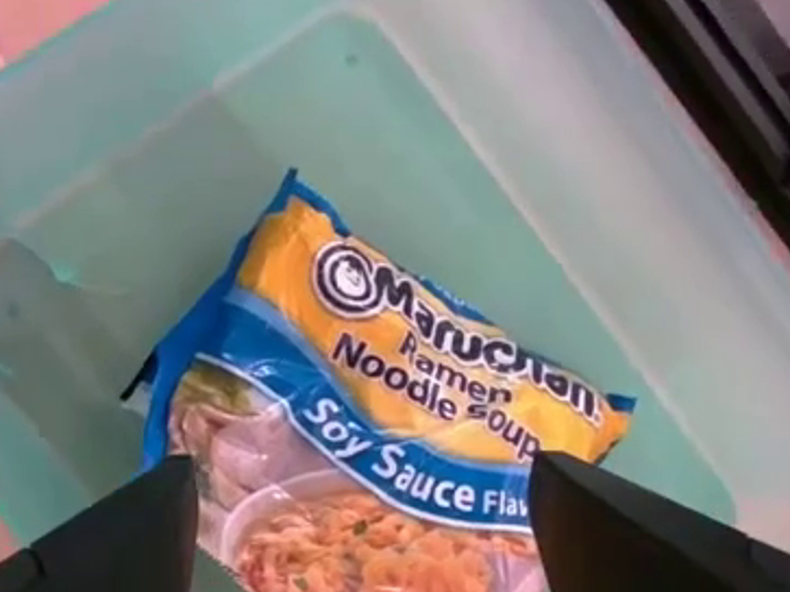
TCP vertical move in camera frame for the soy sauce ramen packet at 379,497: down
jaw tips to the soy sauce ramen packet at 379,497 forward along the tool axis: 6.2 centimetres
